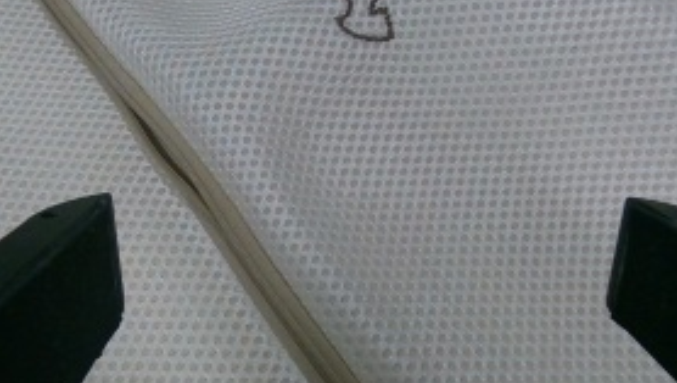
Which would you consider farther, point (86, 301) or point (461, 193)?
point (461, 193)

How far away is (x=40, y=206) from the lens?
0.184m

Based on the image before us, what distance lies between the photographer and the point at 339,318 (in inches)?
6.59

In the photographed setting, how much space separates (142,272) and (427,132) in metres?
0.111

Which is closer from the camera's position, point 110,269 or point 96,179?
point 110,269

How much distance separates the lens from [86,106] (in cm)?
19.8

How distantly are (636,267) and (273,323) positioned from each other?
108mm

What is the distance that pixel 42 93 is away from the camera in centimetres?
19.8

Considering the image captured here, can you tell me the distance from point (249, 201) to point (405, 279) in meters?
0.058

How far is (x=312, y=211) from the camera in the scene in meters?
0.178

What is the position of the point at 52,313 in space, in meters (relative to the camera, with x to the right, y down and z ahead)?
(-0.039, 0.017, 0.071)

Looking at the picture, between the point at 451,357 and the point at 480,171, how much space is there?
6.4 cm

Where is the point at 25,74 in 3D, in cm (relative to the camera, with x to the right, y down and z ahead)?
(-12.2, -4.6, 20.1)

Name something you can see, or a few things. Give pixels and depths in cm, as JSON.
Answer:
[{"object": "zipper", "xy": [220, 220], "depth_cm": 17.7}]

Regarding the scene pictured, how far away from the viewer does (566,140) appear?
7.53 inches

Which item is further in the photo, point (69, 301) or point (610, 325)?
point (610, 325)

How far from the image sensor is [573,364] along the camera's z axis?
168mm

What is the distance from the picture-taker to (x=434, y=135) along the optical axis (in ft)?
0.629
